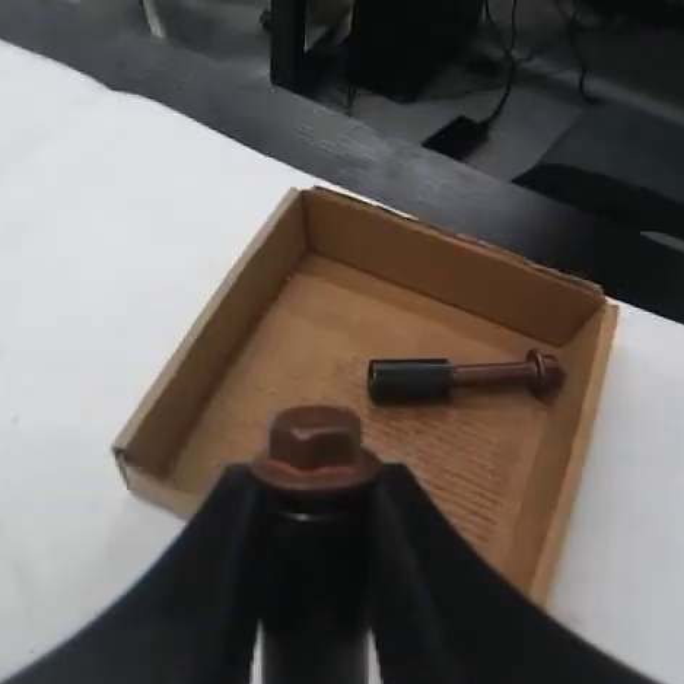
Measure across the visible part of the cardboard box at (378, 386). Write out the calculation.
True span ≈ 15.6 cm
Opposite edges: (189, 334), (587, 444)
Span in the image = √((587 − 189)² + (444 − 334)²) = 413 px
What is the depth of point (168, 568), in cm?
8.5
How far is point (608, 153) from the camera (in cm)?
85.3
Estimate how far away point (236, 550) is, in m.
0.089
